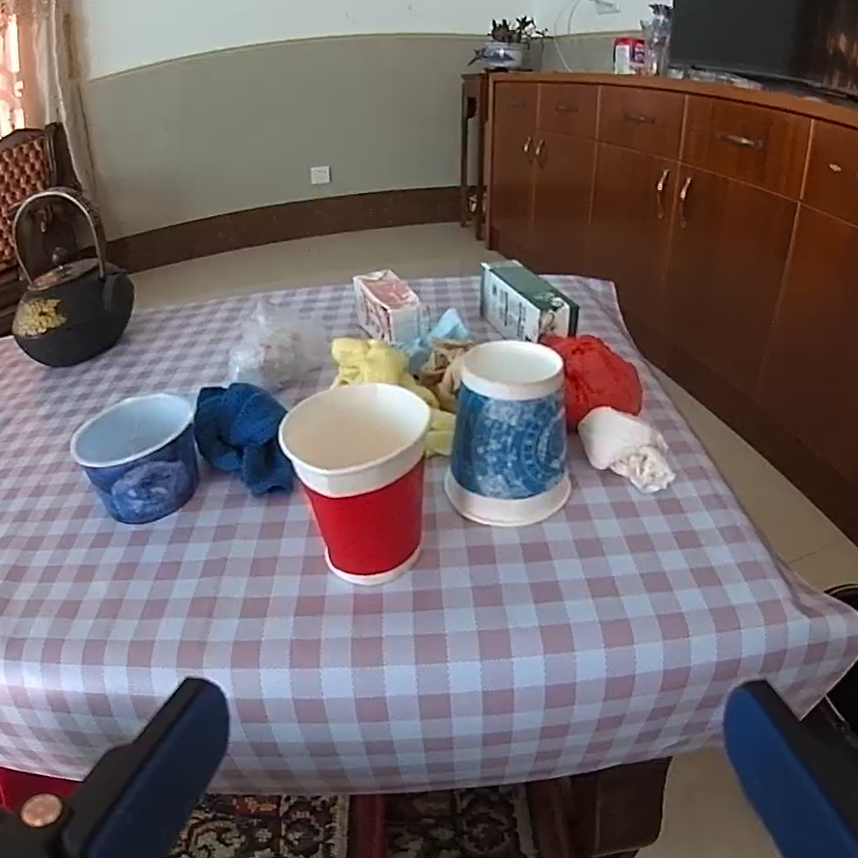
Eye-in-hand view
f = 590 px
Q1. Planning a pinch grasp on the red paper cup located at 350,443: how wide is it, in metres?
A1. approximately 0.056 m

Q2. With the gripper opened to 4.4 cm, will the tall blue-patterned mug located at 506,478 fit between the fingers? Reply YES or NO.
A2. NO

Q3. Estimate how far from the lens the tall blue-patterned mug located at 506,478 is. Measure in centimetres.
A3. approximately 30.8 cm

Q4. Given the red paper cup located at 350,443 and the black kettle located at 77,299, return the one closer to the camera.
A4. the red paper cup

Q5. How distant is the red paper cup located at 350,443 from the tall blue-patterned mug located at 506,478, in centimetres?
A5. approximately 9.1 cm

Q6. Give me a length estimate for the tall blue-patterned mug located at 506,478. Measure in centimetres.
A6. approximately 10.0 cm

